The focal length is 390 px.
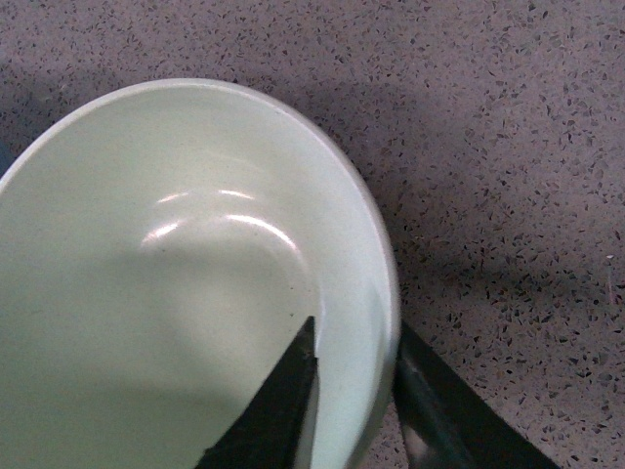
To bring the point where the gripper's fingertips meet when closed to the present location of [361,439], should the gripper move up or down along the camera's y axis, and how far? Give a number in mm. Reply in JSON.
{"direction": "down", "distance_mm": 21}

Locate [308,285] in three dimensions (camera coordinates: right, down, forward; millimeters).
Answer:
(-2, 17, 145)

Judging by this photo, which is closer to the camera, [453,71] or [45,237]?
[45,237]

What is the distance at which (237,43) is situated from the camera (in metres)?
0.178

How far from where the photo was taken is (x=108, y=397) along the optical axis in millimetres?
139

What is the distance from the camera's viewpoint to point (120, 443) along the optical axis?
132 millimetres

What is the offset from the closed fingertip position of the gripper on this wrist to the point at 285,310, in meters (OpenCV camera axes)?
(-0.018, 0.004, 0.046)

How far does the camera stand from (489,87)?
0.152 meters

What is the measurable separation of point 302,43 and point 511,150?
0.326 ft

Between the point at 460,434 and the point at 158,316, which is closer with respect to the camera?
the point at 460,434

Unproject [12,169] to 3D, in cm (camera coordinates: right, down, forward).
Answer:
(-9.1, -2.1, 11.7)

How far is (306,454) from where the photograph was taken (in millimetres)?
79

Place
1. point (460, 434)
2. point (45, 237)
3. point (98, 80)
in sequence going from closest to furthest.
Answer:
1. point (460, 434)
2. point (45, 237)
3. point (98, 80)

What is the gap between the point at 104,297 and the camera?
147 millimetres

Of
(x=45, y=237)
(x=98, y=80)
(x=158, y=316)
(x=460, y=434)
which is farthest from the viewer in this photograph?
(x=98, y=80)

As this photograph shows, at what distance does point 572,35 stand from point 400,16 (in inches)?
2.64

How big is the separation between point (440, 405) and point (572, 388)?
9.3 cm

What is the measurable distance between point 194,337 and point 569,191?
0.495 ft

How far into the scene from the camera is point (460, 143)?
0.151 metres

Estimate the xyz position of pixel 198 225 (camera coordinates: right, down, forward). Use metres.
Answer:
(-0.045, -0.006, 0.154)

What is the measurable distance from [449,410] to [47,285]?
0.444ft

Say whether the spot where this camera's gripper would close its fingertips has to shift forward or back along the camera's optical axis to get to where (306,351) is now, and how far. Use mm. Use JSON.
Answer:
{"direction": "back", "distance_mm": 18}

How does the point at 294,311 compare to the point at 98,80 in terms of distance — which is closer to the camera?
the point at 294,311

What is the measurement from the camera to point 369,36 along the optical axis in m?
0.166

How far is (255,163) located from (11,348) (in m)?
0.100

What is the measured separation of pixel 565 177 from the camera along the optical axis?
14.2cm

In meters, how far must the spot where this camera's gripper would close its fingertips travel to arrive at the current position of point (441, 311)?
0.059
